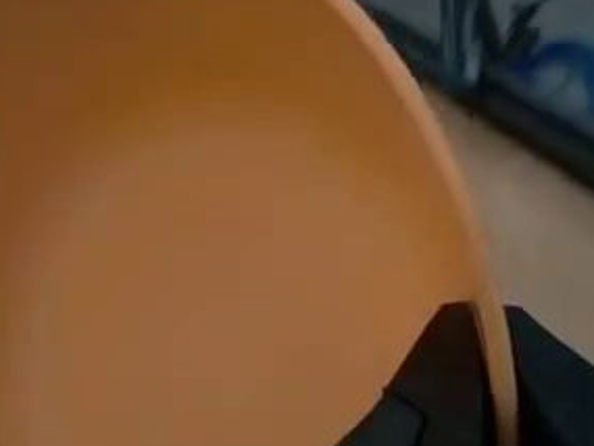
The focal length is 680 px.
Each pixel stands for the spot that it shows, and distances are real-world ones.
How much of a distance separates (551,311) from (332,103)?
170 millimetres

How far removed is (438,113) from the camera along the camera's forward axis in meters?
0.356

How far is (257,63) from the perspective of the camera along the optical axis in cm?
13.2

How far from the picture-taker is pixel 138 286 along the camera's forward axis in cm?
16.3

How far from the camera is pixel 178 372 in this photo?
0.519 feet

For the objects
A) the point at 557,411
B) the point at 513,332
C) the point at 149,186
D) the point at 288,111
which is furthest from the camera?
the point at 149,186

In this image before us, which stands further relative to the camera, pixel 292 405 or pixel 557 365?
pixel 292 405

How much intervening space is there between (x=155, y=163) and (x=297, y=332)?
0.050 meters

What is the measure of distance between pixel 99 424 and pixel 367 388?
0.225ft

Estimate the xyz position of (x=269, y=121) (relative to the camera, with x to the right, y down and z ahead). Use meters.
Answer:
(-0.005, -0.021, 0.141)

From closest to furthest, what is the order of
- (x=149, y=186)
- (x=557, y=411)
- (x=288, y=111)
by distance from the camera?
1. (x=557, y=411)
2. (x=288, y=111)
3. (x=149, y=186)

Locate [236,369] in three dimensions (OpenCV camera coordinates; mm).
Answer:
(-13, 32, 152)

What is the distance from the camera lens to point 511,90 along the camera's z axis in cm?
32.0

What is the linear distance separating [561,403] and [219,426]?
98 millimetres

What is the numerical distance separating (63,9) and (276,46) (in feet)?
0.153

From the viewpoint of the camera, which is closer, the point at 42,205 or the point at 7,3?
the point at 7,3

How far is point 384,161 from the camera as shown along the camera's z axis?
0.124m

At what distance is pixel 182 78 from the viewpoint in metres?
0.147

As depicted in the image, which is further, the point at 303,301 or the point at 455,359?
the point at 303,301

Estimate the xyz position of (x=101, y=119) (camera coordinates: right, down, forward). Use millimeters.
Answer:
(-43, -23, 160)

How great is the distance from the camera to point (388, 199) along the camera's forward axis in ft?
0.413

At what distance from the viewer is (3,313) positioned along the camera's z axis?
0.176 m
